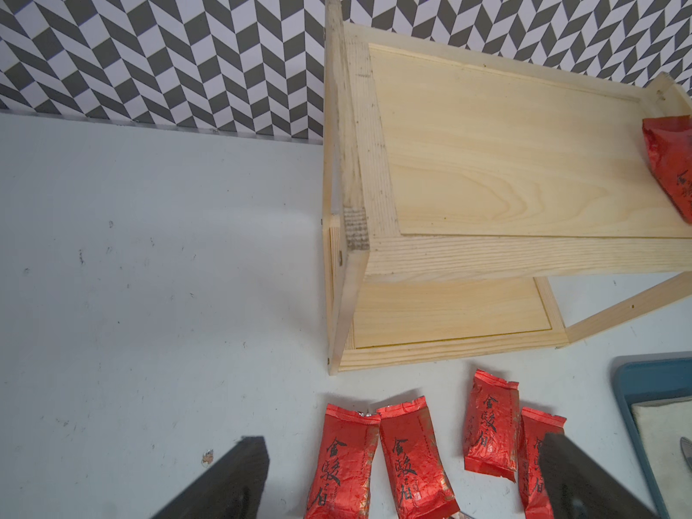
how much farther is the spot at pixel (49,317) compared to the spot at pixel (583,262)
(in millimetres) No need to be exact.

~168 mm.

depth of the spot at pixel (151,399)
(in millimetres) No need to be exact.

~289 mm.

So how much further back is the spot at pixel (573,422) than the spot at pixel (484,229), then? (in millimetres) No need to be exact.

~159 mm.

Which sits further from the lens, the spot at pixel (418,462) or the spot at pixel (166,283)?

The spot at pixel (166,283).

